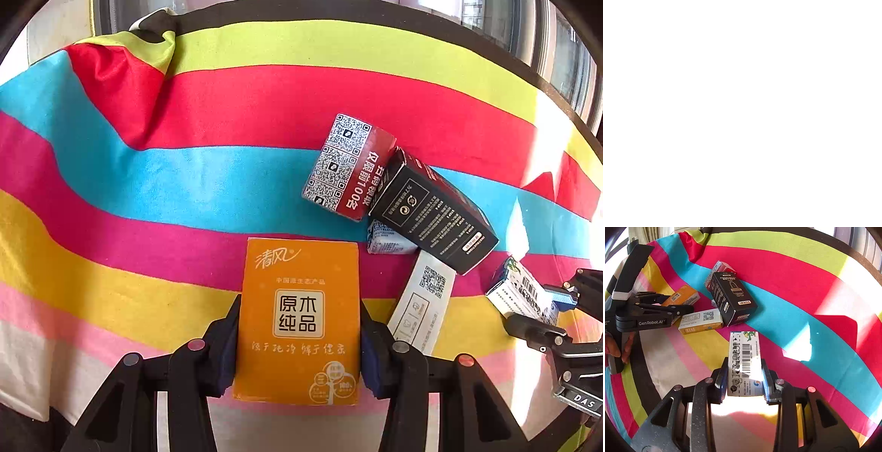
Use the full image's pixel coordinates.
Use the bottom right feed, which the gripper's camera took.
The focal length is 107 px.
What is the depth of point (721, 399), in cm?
6.7
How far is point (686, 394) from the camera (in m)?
0.063
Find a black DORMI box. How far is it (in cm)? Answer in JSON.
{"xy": [731, 298], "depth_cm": 14.8}
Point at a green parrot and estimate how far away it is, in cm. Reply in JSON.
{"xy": [749, 335], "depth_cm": 12.4}
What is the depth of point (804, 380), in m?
0.121
